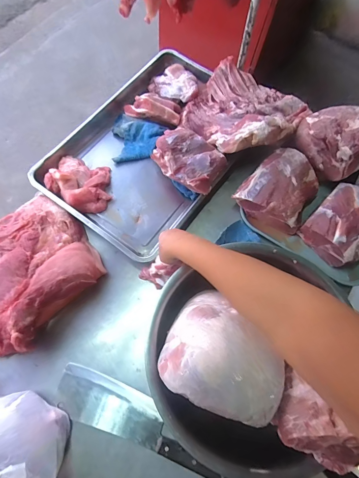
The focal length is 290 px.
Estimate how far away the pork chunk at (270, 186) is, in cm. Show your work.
Endpoints: (299, 152), (260, 222)
Real size ≈ 19.6 cm
Size in pixels = sqrt((299 - 260)^2 + (222 - 152)^2) = 80 px
Distance = focal length * real size / size in pixels = 290 * 19.6 / 80 = 71.0 cm
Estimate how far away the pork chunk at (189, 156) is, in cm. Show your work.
Endpoints: (157, 139), (216, 178)
Real size ≈ 17.3 cm
Size in pixels = sqrt((216 - 157)^2 + (178 - 139)^2) = 71 px
Distance = focal length * real size / size in pixels = 290 * 17.3 / 71 = 70.7 cm
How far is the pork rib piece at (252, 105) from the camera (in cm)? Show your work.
Endpoints: (210, 76), (293, 132)
Real size ≈ 25.3 cm
Size in pixels = sqrt((293 - 210)^2 + (132 - 76)^2) = 100 px
Distance = focal length * real size / size in pixels = 290 * 25.3 / 100 = 73.4 cm
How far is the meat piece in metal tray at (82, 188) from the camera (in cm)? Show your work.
Endpoints: (43, 182), (110, 182)
Real size ≈ 16.7 cm
Size in pixels = 110 - 43 = 67 px
Distance = focal length * real size / size in pixels = 290 * 16.7 / 67 = 72.3 cm
